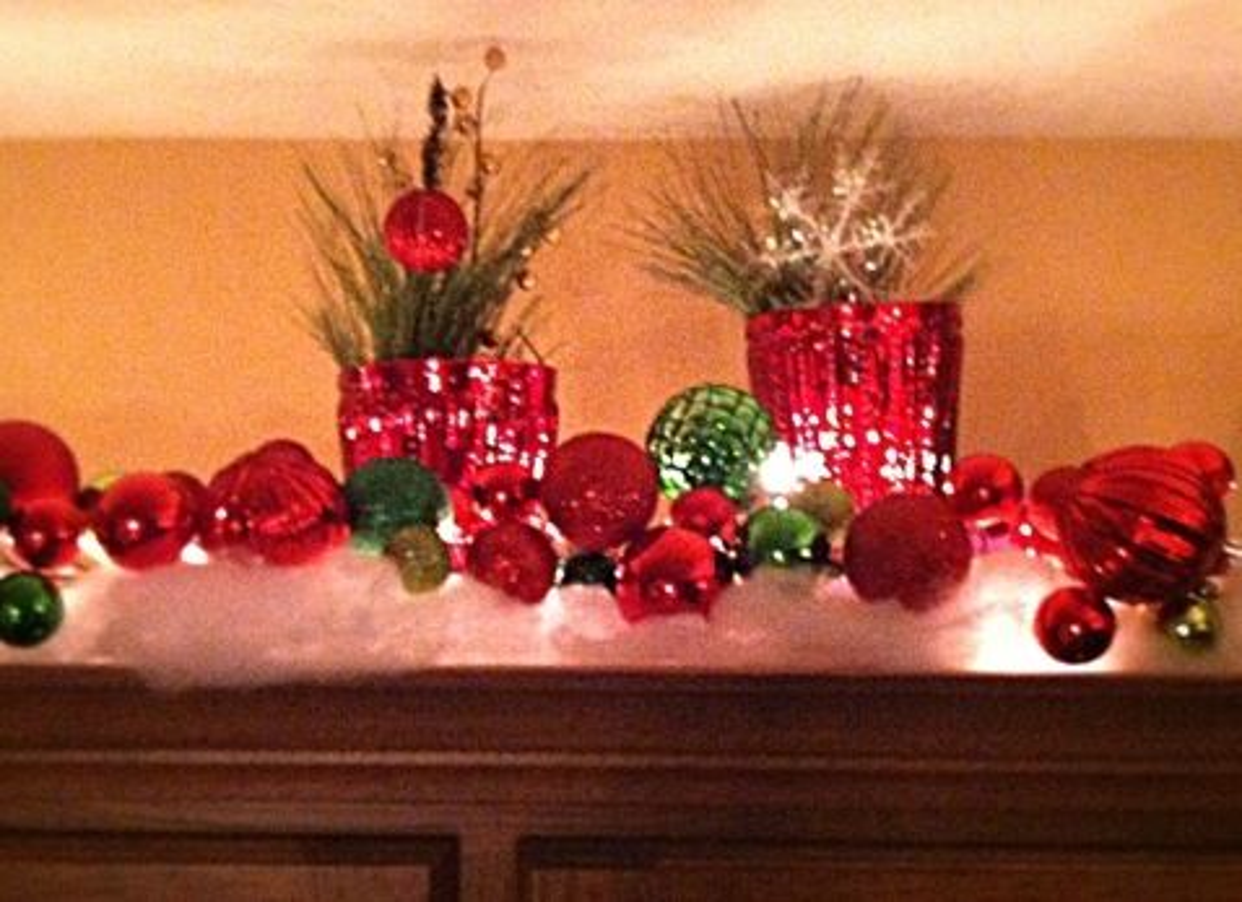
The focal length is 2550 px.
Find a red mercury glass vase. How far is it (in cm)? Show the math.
Position in the image: (863, 391)
Opposite edges: (749, 321), (954, 443)
Size in the image = √((954 − 749)² + (443 − 321)²) = 239 px
True size ≈ 18.3 cm
Distance from the camera = focal length × true size ÷ size in the image = 2550 × 18.3 ÷ 239 = 195.3 cm
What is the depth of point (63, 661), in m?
1.75
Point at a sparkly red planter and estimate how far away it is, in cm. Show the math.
Position in the image: (448, 414)
Opposite edges: (339, 412), (557, 414)
Size in the image = √((557 − 339)² + (414 − 412)²) = 218 px
True size ≈ 16.6 cm
Distance from the camera = focal length × true size ÷ size in the image = 2550 × 16.6 ÷ 218 = 194.2 cm
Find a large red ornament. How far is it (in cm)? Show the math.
Position in the image: (1141, 526)
Opposite edges: (1058, 513), (1222, 539)
Size in the image = √((1222 − 1058)² + (539 − 513)²) = 166 px
True size ≈ 11.1 cm
Distance from the camera = focal length × true size ÷ size in the image = 2550 × 11.1 ÷ 166 = 170.5 cm
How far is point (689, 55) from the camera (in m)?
2.13
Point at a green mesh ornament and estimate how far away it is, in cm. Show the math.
Position in the image: (710, 440)
Opposite edges: (653, 456), (770, 425)
Size in the image = √((770 − 653)² + (456 − 425)²) = 121 px
True size ≈ 8.9 cm
Distance from the camera = focal length × true size ÷ size in the image = 2550 × 8.9 ÷ 121 = 187.6 cm
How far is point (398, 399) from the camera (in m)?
1.94
